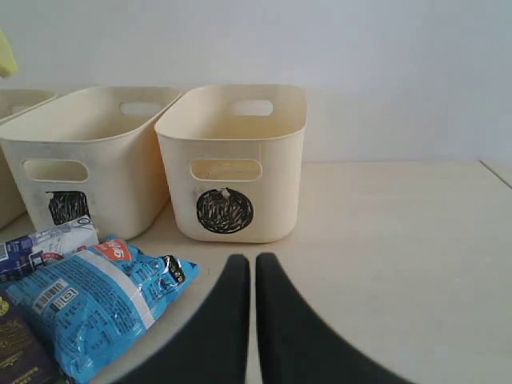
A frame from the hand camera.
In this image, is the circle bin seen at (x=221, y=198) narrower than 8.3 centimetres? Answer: Nope.
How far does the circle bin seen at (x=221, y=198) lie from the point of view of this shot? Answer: Approximately 45.2 centimetres.
